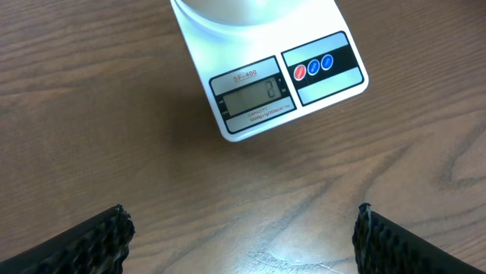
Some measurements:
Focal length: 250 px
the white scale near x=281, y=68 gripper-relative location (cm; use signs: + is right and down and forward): (3.4, -2.9, 16.6)
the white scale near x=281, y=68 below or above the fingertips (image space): above
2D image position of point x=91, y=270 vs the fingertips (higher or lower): lower
